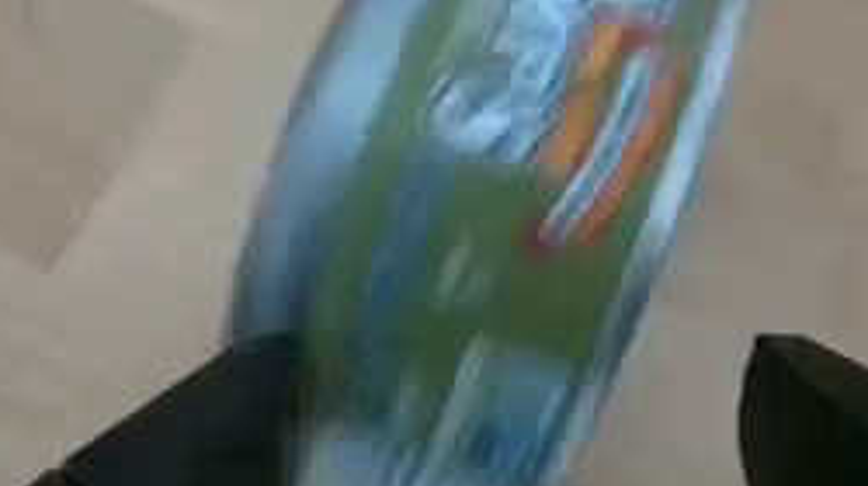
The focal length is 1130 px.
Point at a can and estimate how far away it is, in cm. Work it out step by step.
Position in the image: (512, 91)
Opposite edges: (289, 122), (657, 269)
Size in pixels = √((657 - 289)² + (269 - 122)²) = 396 px
Real size ≈ 3.6 cm
Depth = focal length × real size / size in pixels = 1130 × 3.6 / 396 = 10.3 cm
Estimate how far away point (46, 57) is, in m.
0.195
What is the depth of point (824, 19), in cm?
18.8
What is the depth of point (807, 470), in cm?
9.0
